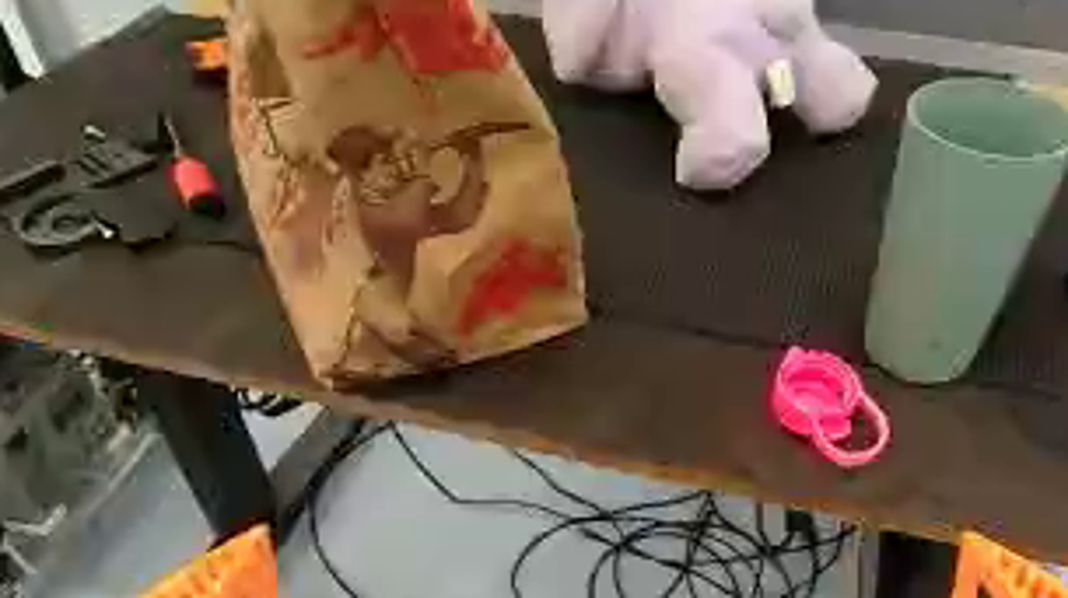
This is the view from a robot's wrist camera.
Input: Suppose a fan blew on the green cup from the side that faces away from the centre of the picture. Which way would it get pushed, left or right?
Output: Left
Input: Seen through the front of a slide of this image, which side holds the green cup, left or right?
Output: Right
